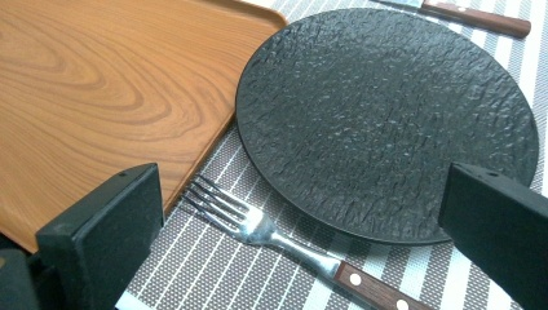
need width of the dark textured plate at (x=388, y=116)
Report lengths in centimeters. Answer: 20.7 cm
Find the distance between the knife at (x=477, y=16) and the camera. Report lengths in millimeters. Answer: 266 mm
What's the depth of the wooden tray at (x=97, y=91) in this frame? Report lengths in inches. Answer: 9.4 in
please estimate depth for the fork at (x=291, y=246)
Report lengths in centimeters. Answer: 17.5 cm
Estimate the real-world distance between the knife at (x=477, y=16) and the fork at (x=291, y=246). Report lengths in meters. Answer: 0.280 m
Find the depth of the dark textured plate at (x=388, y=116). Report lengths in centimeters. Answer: 21.0 cm
